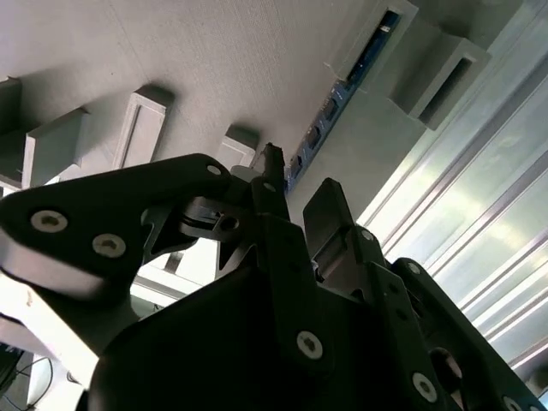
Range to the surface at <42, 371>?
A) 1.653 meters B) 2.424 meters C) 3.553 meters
A) 1.653 meters

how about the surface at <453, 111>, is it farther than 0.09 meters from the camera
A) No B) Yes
B) Yes

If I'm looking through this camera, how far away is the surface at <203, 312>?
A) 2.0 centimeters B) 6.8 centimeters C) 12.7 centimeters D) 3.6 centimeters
B) 6.8 centimeters

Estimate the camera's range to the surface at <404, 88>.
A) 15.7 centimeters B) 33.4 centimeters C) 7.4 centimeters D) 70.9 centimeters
A) 15.7 centimeters

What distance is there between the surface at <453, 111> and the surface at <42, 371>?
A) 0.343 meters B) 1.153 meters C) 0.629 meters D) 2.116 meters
D) 2.116 meters

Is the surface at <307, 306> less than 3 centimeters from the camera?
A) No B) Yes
A) No

